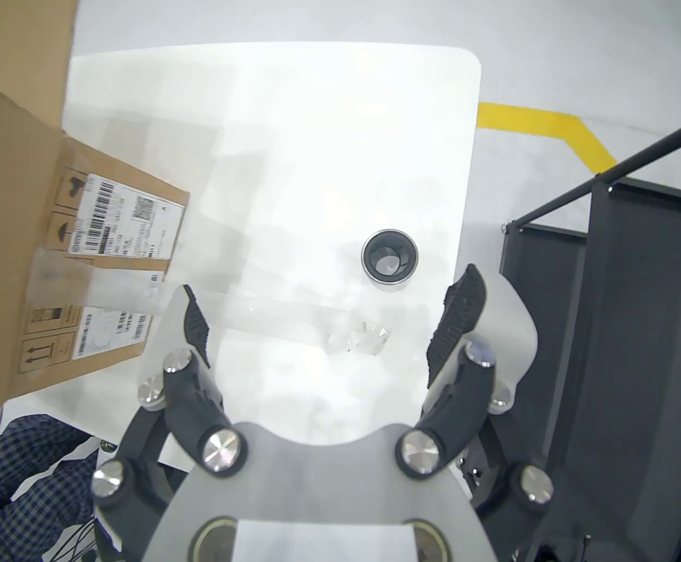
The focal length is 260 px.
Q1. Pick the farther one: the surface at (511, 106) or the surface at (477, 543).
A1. The surface at (511, 106) is the farther one.

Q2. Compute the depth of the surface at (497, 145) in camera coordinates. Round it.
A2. It's 93 cm away.

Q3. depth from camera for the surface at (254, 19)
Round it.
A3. Roughly 106 cm from the viewpoint.

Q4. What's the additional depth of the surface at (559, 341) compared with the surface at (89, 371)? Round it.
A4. The surface at (559, 341) sits 55 cm further back.

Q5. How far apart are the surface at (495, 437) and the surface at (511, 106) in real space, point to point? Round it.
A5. Around 125 cm.

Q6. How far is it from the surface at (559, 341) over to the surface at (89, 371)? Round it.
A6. About 113 cm apart.

